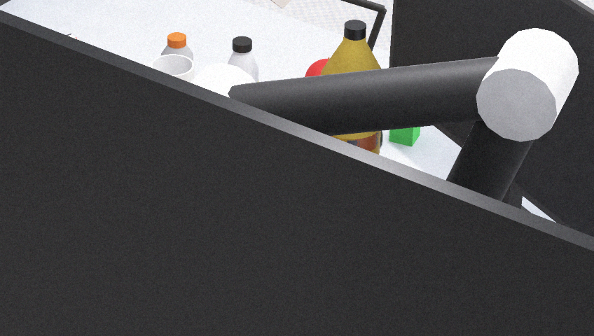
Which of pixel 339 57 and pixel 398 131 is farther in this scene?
pixel 398 131

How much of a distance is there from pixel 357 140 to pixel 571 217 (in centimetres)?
31.8

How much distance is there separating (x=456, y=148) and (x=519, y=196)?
10.41 inches

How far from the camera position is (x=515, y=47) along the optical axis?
184.0 cm

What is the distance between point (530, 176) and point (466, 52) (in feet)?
0.646

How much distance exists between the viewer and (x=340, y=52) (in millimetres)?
2275

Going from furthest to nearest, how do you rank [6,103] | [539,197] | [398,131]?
[398,131] → [539,197] → [6,103]

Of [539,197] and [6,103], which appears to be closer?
[6,103]

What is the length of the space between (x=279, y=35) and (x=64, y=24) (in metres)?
0.373

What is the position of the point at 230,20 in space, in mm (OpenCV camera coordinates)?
(-117, -257, 2912)

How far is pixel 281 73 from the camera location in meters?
2.766

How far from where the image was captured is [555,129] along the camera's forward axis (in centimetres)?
217.6

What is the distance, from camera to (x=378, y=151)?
7.739ft

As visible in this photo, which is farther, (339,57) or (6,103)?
(339,57)

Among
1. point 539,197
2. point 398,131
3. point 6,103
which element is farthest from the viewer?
point 398,131

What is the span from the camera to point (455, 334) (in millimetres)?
1632

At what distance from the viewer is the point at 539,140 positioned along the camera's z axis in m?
2.212

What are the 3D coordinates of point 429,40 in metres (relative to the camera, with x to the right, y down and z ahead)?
(0.189, -0.181, 2.373)

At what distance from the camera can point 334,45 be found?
9.349 feet

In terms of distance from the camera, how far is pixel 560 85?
1.811m

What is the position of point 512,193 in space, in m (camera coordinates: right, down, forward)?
(0.301, 0.036, 2.329)

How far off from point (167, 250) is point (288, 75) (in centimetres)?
97.6

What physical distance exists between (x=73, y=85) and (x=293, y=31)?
1.131 metres
